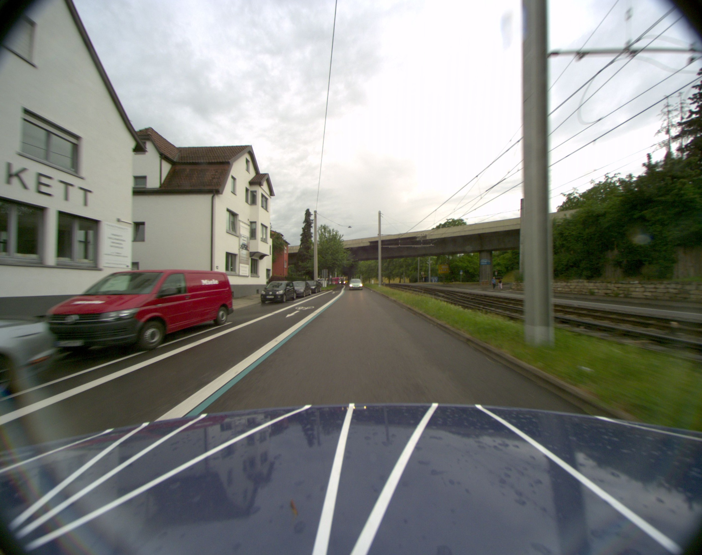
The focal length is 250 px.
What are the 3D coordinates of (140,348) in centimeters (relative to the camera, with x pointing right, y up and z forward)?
(-463, -149, 541)

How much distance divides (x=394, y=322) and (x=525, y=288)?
4.75 metres

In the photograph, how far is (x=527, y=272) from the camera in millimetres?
4669

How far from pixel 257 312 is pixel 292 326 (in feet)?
15.2

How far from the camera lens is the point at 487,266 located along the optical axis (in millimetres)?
44681

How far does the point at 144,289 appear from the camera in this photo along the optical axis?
23.1 ft

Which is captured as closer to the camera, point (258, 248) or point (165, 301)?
point (165, 301)

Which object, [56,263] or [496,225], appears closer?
[56,263]

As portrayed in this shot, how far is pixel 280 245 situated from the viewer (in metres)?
42.5

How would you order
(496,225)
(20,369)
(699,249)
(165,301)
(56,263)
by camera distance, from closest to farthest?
(20,369) → (165,301) → (56,263) → (699,249) → (496,225)

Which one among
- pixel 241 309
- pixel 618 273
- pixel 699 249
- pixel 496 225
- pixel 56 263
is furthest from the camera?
pixel 496 225

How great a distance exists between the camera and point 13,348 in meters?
3.43

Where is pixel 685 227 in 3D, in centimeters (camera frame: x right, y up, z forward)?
(2188, 346, 1619)

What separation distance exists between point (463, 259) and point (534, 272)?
65.8 meters

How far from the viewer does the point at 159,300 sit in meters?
5.90

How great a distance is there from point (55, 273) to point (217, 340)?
6.07m

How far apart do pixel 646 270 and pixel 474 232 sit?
75.7 ft

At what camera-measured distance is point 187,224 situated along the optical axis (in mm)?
16500

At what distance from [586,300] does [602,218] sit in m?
7.91

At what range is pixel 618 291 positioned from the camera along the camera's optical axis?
750 inches

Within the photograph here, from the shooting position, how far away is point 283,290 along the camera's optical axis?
55.9ft

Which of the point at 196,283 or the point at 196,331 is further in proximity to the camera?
the point at 196,331

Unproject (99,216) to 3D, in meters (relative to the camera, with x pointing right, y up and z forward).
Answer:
(-9.48, 2.39, 9.25)
